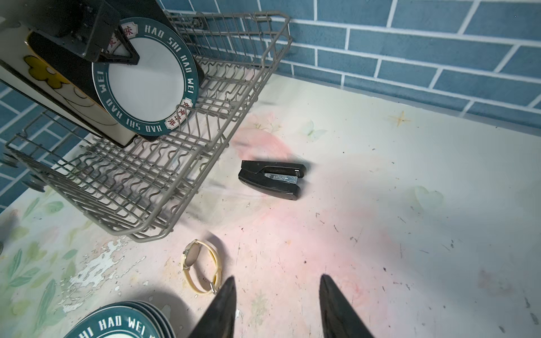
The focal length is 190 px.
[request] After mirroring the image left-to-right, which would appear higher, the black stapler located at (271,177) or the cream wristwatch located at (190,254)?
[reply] the black stapler
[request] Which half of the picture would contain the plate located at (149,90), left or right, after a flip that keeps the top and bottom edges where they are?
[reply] right
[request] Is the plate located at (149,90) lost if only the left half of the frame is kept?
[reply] no
